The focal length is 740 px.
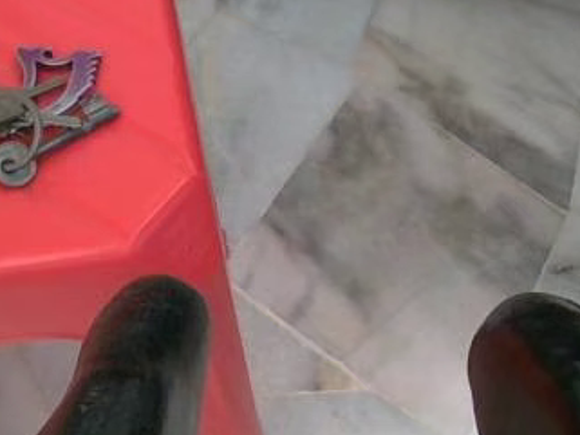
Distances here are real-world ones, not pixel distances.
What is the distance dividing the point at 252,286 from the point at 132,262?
522mm

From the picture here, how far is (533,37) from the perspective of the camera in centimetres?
107.8

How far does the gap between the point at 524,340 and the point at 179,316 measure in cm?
4.3

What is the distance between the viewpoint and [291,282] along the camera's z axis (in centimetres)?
83.7

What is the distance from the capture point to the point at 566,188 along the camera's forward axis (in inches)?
36.62

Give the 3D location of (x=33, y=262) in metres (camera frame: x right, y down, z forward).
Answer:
(-0.105, 0.019, 0.302)

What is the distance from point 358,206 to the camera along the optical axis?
901 millimetres

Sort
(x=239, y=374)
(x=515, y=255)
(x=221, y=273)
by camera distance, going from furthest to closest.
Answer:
1. (x=515, y=255)
2. (x=239, y=374)
3. (x=221, y=273)

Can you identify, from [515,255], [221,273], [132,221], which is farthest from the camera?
[515,255]

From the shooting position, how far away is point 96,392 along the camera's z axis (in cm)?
6.8

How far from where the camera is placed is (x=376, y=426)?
0.744 m

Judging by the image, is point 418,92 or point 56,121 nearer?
point 56,121

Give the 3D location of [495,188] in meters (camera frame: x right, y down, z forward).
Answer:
(0.253, -0.033, 0.926)

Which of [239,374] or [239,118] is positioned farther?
[239,118]

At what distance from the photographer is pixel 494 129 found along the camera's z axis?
979 millimetres

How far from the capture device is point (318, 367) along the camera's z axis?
77.9cm

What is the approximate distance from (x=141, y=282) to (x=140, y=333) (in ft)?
0.064

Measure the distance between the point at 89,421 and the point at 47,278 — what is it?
0.256 metres

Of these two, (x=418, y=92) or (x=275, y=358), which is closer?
(x=275, y=358)

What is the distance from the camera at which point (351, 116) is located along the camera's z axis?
0.981 metres

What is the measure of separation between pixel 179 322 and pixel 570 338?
0.047 meters

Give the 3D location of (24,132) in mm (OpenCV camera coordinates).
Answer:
(-117, -37, 333)

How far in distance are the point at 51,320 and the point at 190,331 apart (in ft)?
0.825
